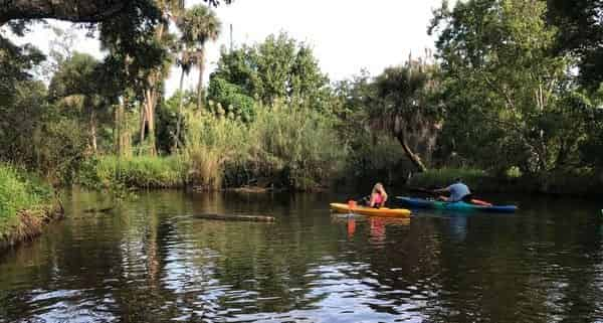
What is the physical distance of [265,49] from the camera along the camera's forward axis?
53.7 meters

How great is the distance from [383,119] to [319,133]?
4828mm

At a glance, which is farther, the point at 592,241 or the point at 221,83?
the point at 221,83

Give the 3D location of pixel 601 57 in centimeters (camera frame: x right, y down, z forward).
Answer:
(1026, -354, 2156)

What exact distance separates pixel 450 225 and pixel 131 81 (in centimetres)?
1040

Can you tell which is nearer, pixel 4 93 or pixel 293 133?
pixel 4 93

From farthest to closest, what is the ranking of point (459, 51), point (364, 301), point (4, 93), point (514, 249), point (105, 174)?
point (459, 51), point (105, 174), point (4, 93), point (514, 249), point (364, 301)

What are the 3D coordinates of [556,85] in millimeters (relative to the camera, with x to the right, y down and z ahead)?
(14398, -4316, 35625)

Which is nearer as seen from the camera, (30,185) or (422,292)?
(422,292)

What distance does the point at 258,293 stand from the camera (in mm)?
10156

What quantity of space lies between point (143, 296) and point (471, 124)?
2864cm

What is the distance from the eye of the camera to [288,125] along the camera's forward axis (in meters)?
36.9

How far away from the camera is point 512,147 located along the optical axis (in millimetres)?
34656

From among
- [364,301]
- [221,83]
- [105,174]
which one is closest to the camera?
[364,301]

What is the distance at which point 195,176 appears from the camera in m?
37.3

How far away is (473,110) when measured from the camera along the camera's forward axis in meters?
35.8

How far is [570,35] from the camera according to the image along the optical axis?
23.6m

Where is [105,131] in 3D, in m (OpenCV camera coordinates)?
(-15.08, -2.31, 48.38)

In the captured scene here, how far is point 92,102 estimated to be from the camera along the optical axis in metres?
46.6

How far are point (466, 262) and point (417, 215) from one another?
375 inches

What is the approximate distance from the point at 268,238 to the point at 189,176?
71.5 ft

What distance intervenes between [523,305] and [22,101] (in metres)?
15.3

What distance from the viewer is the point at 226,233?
689 inches
